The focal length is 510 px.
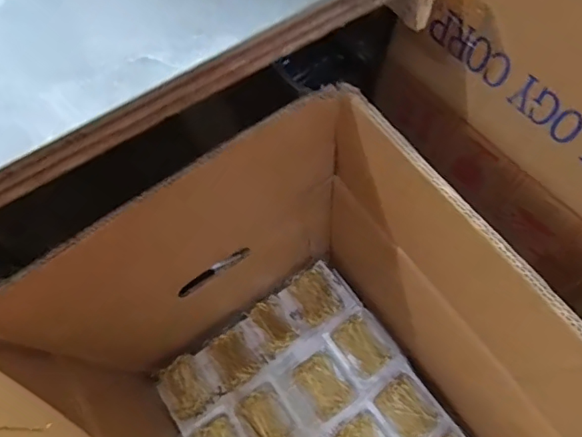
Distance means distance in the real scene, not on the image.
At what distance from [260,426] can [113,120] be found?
0.456 m

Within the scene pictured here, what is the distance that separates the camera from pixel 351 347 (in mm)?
664

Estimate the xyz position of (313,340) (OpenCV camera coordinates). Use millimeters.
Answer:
(30, 162, 675)

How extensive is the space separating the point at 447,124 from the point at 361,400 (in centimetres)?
36.4

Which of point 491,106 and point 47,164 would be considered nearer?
point 47,164

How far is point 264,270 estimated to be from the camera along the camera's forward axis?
62.4 cm

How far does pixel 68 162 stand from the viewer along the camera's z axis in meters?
0.301

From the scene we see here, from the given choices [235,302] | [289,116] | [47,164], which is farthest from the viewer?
[235,302]

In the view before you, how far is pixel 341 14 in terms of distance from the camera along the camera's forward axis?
1.098ft

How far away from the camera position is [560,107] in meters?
0.357

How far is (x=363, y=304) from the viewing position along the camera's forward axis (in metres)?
0.703

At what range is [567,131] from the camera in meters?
0.365

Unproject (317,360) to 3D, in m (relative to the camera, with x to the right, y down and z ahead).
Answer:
(0.035, 0.182, 0.655)

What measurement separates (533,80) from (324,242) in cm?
36.6

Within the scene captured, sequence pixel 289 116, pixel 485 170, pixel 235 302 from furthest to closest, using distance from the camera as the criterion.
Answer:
pixel 235 302, pixel 485 170, pixel 289 116

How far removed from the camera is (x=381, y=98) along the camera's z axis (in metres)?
0.523

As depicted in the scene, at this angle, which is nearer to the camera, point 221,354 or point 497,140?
point 497,140

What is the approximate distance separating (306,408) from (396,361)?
12.9cm

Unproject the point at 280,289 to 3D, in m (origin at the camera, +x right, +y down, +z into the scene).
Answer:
(-0.014, 0.099, 0.708)

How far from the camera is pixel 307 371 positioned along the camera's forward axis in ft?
2.124

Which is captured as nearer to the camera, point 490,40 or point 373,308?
point 490,40

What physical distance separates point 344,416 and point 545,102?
44.2cm

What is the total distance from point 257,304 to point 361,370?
0.161 metres
